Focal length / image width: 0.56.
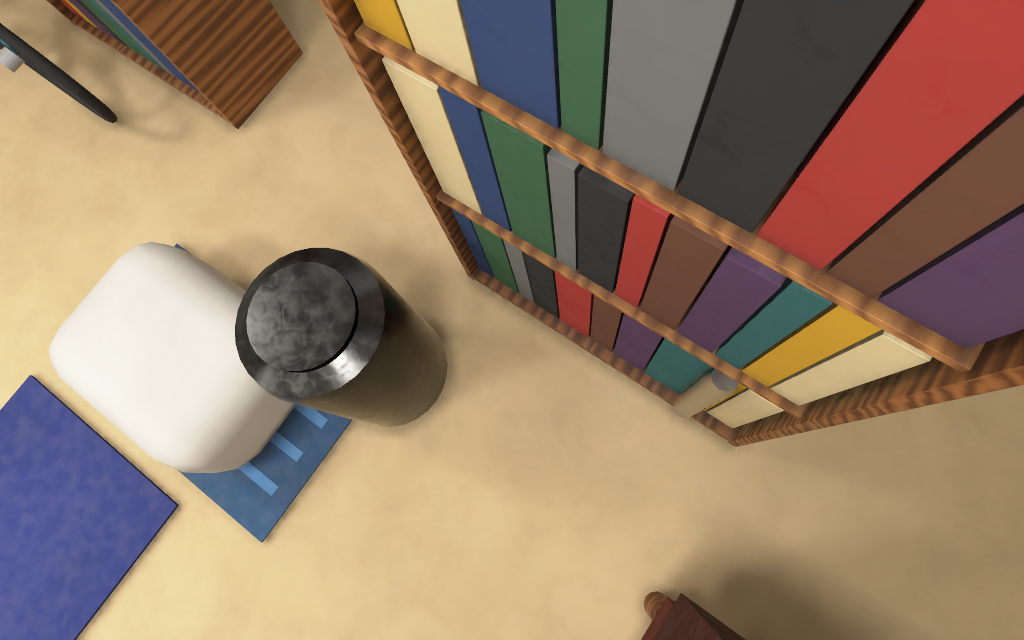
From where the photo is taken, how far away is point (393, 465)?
1747 millimetres

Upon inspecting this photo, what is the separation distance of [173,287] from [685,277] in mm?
1343

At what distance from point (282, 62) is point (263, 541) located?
1649mm

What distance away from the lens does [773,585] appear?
1.55 m

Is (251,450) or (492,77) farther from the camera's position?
(251,450)

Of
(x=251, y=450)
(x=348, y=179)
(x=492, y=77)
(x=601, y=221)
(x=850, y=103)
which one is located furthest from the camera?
(x=348, y=179)

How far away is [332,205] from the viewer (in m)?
2.00

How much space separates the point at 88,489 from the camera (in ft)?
5.95

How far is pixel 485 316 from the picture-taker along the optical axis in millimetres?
1839

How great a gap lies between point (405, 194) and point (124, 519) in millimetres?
1332

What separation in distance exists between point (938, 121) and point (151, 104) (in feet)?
8.31

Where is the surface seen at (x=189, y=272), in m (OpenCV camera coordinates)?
(-0.889, -0.131, 1.611)

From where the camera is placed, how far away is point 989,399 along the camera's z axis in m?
1.61

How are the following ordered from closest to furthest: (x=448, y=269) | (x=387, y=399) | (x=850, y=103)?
(x=850, y=103)
(x=387, y=399)
(x=448, y=269)

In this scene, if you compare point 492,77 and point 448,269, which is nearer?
point 492,77

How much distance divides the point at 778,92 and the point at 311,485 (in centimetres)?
166.3

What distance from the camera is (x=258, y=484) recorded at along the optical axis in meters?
1.76

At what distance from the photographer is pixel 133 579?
68.60 inches

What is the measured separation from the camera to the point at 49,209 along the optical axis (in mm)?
2130

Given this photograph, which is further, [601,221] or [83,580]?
[83,580]

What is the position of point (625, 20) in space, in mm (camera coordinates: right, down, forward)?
(102, -270, 526)

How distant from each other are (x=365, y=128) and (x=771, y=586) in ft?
6.27

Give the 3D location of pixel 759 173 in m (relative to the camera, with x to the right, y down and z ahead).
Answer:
(0.253, -0.150, 0.598)
